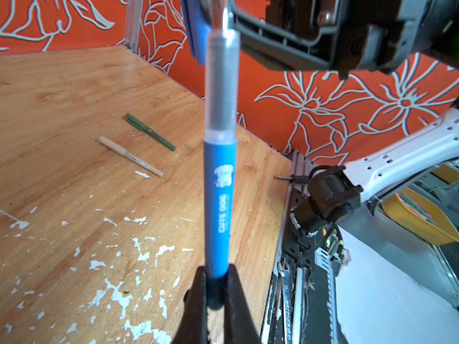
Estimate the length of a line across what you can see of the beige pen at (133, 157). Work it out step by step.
Physical span ≈ 14.1 cm
Endpoints: (98, 137), (163, 175)
Apparent span = √((163 - 98)² + (175 - 137)²) = 75 px
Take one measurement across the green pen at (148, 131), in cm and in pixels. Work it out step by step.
Physical span ≈ 13.7 cm
Endpoints: (125, 115), (175, 150)
Apparent span = √((175 - 125)² + (150 - 115)²) = 61 px
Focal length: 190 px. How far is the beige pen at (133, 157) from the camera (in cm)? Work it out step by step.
Distance from the camera = focal length · physical span / apparent span = 190 · 14.1 / 75 = 35.7 cm
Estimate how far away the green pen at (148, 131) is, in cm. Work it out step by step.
Distance from the camera = focal length · physical span / apparent span = 190 · 13.7 / 61 = 42.7 cm
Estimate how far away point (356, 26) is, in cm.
10.5
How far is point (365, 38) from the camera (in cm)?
10.0
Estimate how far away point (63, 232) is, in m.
0.26
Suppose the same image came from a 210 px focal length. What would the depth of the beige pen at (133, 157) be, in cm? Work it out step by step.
Distance from the camera = focal length · physical span / apparent span = 210 · 14.1 / 75 = 39.5 cm
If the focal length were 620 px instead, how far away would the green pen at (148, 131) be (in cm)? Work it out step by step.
Distance from the camera = focal length · physical span / apparent span = 620 · 13.7 / 61 = 139.2 cm
